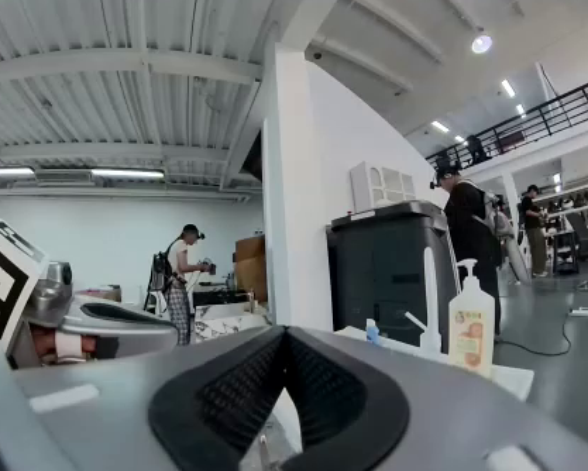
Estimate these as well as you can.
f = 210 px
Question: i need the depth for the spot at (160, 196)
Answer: Around 142.7 in

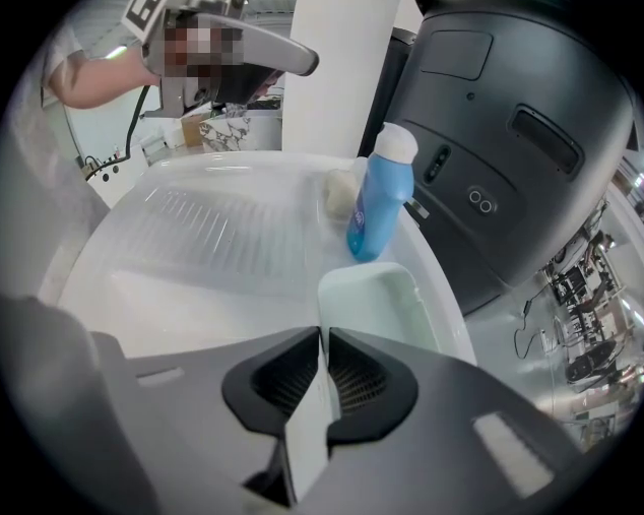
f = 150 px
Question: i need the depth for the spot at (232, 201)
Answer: Around 8.3 in

